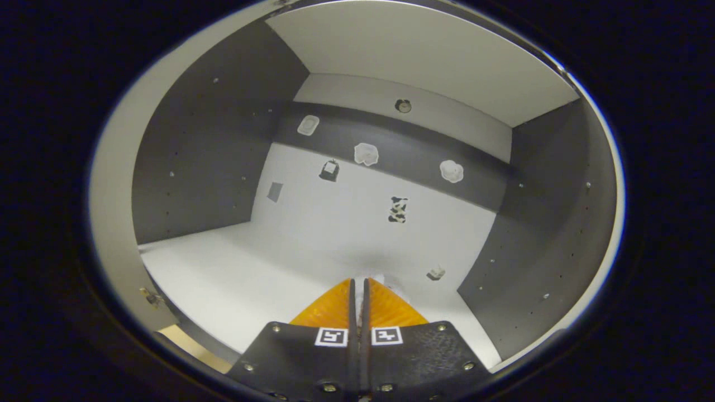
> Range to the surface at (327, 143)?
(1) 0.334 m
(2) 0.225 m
1
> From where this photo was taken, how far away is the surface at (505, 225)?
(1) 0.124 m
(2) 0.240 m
2
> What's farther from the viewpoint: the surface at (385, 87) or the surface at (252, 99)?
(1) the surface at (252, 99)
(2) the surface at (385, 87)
2
